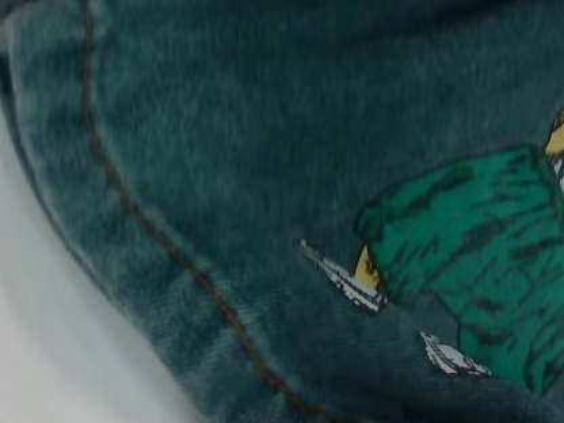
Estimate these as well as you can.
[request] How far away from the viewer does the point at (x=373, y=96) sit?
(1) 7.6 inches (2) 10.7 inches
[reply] 1
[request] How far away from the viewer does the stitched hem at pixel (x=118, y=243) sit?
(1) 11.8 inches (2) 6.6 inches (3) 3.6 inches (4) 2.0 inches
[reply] 2
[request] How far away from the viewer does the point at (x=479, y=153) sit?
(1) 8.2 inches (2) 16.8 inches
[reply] 1
